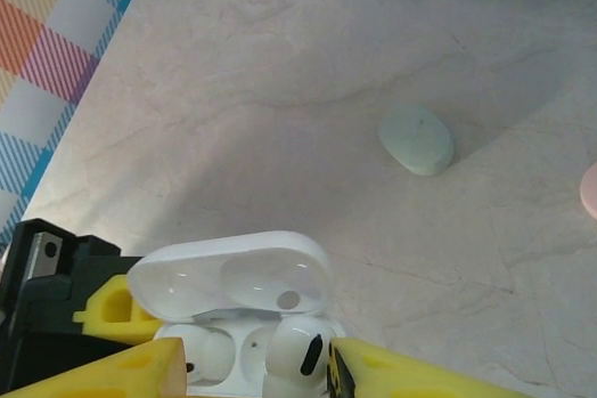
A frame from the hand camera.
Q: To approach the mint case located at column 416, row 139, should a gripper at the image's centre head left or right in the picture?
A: right
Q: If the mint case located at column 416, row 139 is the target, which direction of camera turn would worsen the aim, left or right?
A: left
